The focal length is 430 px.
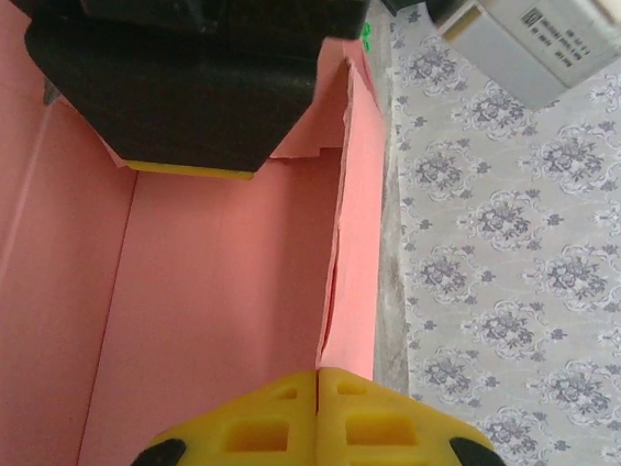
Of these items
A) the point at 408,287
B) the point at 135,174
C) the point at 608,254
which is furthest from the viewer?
the point at 408,287

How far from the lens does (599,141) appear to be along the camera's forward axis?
1.322 feet

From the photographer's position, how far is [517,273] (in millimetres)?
446

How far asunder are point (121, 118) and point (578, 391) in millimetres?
491

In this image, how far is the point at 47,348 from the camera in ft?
0.433

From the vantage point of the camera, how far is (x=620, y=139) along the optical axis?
395 millimetres

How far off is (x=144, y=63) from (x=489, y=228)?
17.21 inches

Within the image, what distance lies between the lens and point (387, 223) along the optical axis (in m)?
0.423

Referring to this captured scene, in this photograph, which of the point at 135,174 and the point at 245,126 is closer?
the point at 245,126

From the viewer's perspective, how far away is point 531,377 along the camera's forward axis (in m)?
0.447

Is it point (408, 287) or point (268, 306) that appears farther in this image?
point (408, 287)

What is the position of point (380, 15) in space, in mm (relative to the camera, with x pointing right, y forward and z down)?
(70, 425, -217)

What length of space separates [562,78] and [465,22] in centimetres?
3.2

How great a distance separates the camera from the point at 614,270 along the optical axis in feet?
1.330

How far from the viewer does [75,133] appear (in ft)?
0.453

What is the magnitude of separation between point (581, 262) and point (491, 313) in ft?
0.334

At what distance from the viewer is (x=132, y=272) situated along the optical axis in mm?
159

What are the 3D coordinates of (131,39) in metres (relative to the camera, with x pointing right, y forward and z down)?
(-0.033, 0.079, -0.036)

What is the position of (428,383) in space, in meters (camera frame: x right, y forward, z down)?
(0.137, 0.501, 0.175)

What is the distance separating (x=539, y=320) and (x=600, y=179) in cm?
15.1

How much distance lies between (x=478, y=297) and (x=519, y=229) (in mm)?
85

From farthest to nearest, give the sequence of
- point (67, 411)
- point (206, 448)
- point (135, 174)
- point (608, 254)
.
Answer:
1. point (608, 254)
2. point (135, 174)
3. point (67, 411)
4. point (206, 448)

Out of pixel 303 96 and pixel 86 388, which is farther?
pixel 86 388
